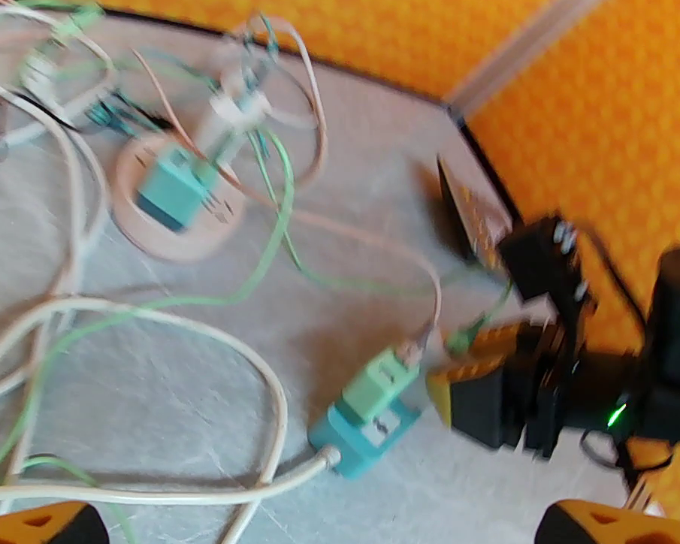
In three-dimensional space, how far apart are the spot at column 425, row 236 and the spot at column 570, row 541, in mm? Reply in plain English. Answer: The straight-line distance between the spot at column 425, row 236 and the spot at column 570, row 541 is 503 mm.
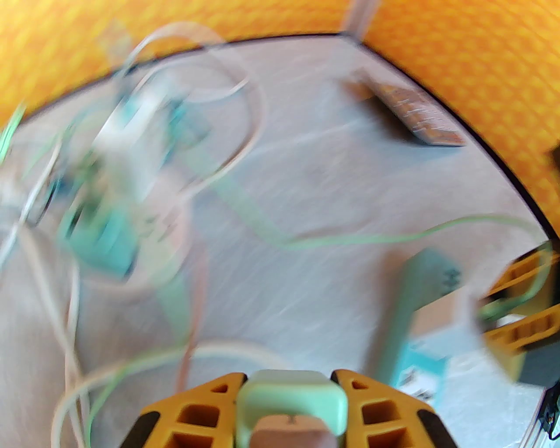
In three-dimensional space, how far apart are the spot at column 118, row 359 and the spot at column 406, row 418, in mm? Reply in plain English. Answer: The straight-line distance between the spot at column 118, row 359 and the spot at column 406, row 418 is 182 mm.
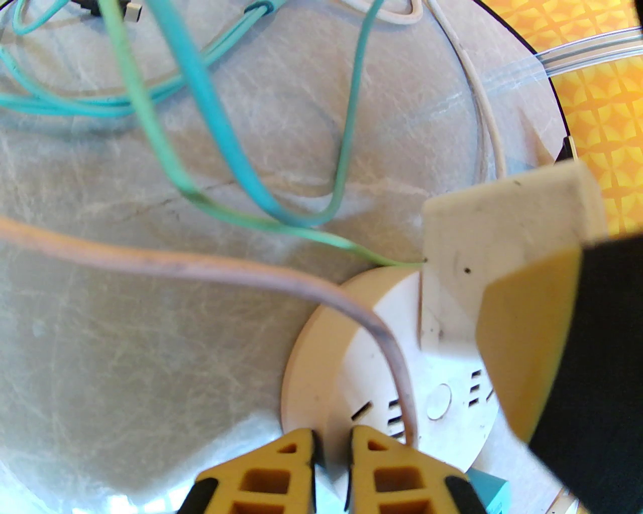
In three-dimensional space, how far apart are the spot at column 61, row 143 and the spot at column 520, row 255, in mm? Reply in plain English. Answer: The straight-line distance between the spot at column 61, row 143 and the spot at column 520, row 255 is 126 mm.
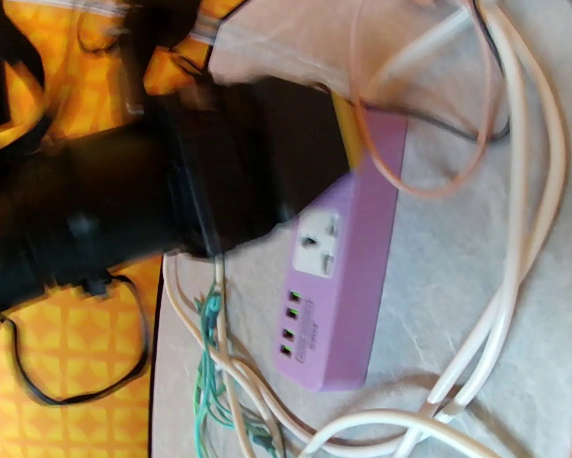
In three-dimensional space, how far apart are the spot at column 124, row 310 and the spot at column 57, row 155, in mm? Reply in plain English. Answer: The straight-line distance between the spot at column 124, row 310 and the spot at column 57, row 155 is 475 mm.
